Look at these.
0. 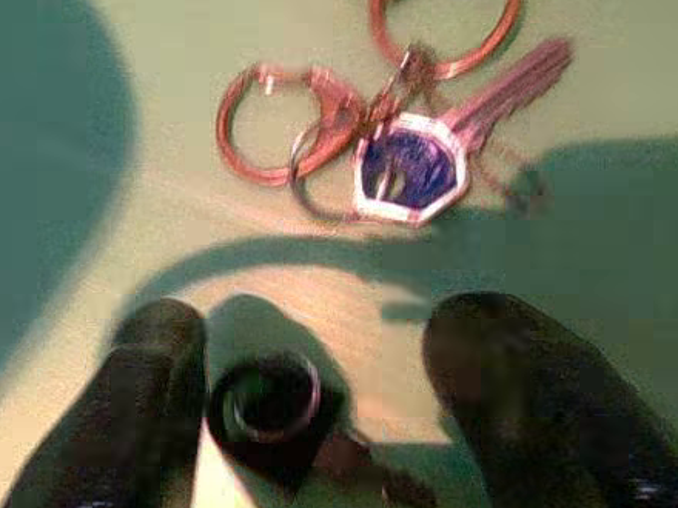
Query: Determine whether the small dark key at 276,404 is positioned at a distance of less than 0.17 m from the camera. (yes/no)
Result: Yes
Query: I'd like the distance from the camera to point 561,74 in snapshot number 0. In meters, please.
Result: ~0.126 m
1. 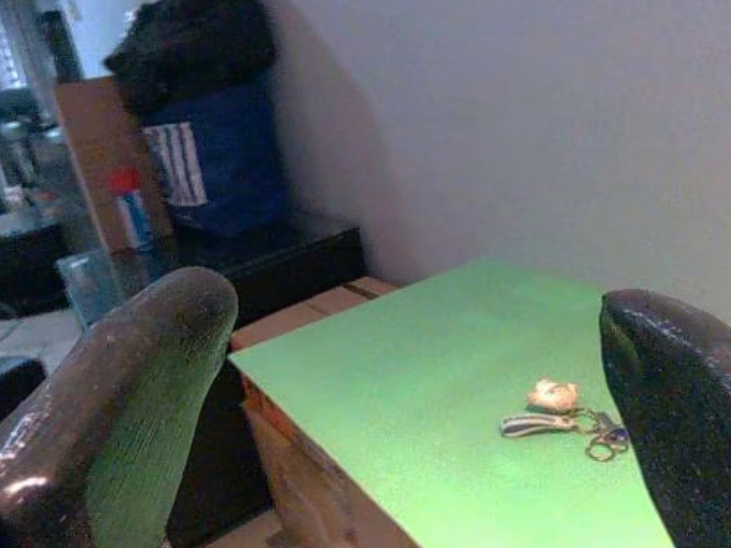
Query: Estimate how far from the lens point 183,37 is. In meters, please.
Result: ~1.043 m
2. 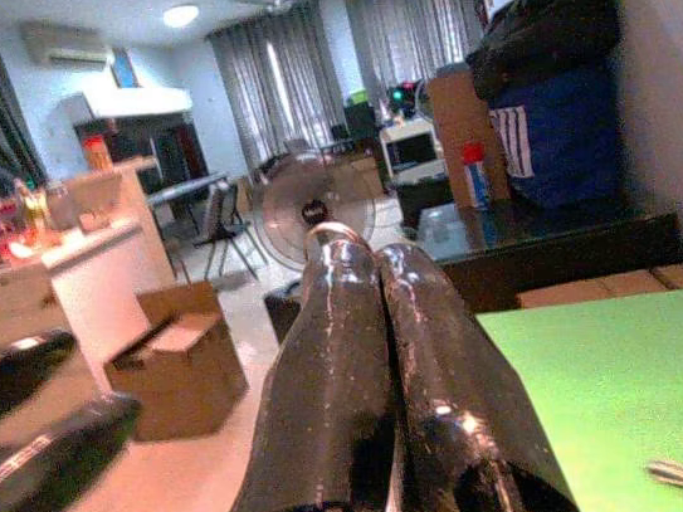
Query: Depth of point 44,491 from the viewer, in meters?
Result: ~0.160 m
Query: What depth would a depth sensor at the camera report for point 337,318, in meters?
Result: ~0.068 m
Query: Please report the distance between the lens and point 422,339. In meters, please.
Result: ~0.067 m
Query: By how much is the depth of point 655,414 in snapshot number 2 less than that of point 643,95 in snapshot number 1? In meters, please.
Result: 0.107 m
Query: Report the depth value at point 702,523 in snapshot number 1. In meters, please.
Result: ~0.078 m
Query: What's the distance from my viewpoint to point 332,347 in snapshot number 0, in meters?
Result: ~0.119 m
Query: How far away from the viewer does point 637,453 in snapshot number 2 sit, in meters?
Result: ~0.457 m
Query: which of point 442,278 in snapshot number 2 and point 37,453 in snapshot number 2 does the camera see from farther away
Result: Point 37,453 in snapshot number 2
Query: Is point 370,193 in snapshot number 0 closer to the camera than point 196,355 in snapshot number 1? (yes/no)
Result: No
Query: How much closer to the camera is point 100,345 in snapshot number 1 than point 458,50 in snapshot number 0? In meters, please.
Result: 0.055 m
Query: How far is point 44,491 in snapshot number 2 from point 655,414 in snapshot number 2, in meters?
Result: ~0.517 m
